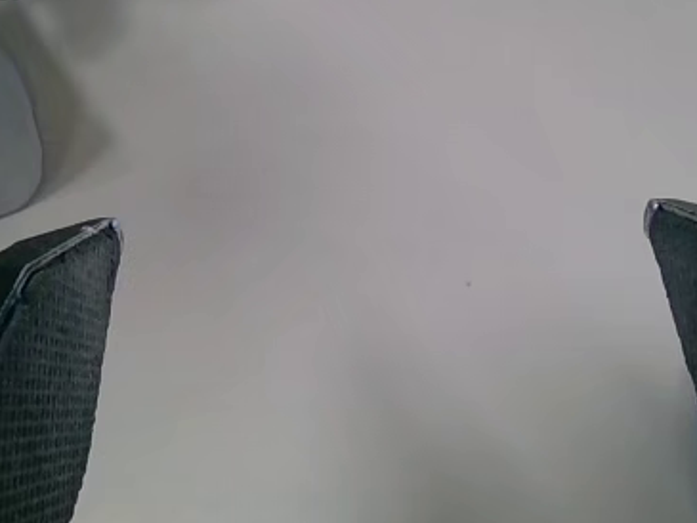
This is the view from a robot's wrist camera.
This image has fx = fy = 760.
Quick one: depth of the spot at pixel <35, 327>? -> I'd estimate 0.072 m.
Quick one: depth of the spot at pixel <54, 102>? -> I'd estimate 0.337 m.
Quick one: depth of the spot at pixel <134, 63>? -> I'd estimate 0.362 m.
